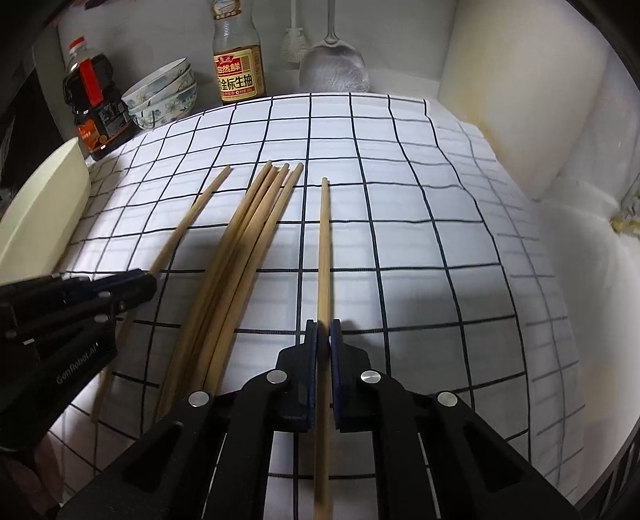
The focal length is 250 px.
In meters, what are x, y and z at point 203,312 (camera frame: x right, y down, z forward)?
(-0.070, 0.023, 0.133)

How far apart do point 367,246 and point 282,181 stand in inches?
3.55

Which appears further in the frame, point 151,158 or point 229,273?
point 151,158

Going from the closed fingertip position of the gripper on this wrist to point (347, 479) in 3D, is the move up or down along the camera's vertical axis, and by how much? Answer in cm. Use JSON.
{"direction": "down", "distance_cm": 6.3}

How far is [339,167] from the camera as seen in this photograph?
198 mm

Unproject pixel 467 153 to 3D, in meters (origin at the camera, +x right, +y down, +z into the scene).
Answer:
(0.165, -0.135, 0.220)

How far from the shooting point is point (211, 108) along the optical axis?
30.8 centimetres

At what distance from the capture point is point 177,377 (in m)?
0.111

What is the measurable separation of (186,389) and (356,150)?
9.21 inches

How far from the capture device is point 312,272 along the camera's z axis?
0.149 m

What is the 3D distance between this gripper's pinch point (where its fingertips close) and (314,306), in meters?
0.020

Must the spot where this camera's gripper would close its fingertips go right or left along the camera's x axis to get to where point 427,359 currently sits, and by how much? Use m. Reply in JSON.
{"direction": "right", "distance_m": 0.056}

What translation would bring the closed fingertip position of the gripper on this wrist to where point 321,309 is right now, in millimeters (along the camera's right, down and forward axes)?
(-1, -17, 4)

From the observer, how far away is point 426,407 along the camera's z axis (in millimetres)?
67

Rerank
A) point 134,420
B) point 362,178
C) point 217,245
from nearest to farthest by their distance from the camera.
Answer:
point 134,420 → point 217,245 → point 362,178

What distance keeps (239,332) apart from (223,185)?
0.132 metres

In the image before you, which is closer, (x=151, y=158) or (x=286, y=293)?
(x=286, y=293)

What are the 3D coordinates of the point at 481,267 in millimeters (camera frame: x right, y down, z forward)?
(111, -4, 144)

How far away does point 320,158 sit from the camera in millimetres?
206

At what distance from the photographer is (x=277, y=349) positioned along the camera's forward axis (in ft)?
0.410

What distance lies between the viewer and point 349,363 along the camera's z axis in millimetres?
89

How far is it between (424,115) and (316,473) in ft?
1.135

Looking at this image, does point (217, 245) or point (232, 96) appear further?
point (232, 96)

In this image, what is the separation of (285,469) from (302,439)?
0.061ft

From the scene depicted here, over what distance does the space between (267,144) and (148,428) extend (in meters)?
0.260

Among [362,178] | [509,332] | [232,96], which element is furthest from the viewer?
[232,96]

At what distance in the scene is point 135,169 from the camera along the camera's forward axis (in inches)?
8.85
